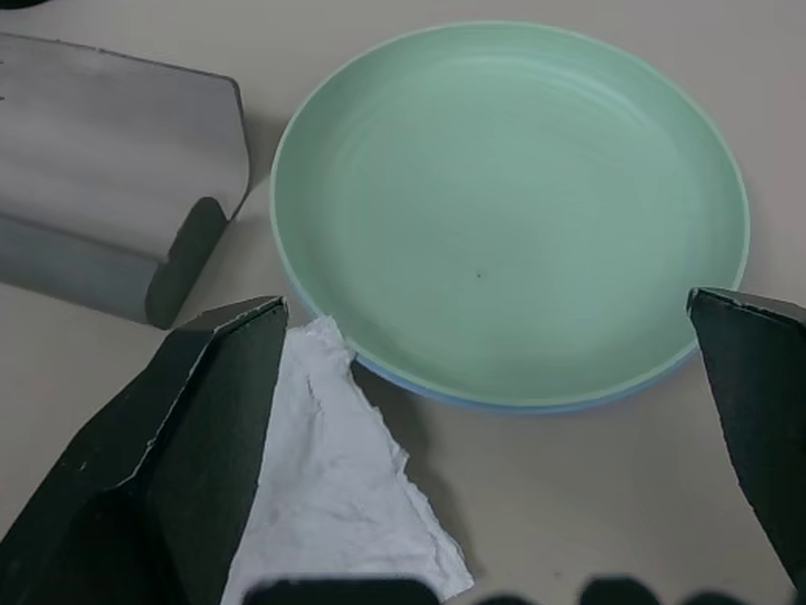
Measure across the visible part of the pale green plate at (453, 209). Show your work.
Real span ≈ 18.2 cm
Edges: (271, 192), (748, 237)
Span in the image = √((748 - 271)² + (237 - 192)²) = 479 px
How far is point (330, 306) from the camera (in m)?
0.221
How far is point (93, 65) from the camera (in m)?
0.255
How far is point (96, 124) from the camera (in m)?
0.277
